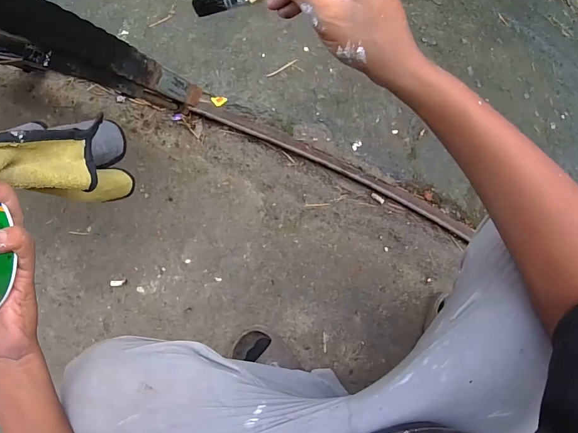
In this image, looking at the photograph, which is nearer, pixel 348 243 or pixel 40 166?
pixel 40 166

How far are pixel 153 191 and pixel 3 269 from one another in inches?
20.49

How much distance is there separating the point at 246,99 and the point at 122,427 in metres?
0.61

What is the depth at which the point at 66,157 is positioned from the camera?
0.27m

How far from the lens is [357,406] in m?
0.35

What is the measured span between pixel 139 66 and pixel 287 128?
369 mm

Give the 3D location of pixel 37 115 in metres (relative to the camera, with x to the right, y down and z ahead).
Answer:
(-0.553, -0.257, 0.733)

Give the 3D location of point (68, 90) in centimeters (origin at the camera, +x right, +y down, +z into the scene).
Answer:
(-46.0, -29.8, 72.1)

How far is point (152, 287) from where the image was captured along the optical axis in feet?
2.20

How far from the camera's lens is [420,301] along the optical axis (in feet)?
2.20

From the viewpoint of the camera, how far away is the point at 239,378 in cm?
35.8

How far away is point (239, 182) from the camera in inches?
27.55

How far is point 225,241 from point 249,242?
0.142 ft

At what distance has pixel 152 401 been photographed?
0.28m

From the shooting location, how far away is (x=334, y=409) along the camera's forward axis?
351mm

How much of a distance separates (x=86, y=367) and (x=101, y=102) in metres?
0.62

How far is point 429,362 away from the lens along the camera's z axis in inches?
13.13

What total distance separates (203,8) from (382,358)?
60.8 centimetres

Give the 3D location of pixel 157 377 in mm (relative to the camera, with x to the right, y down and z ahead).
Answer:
(-112, 139, 301)
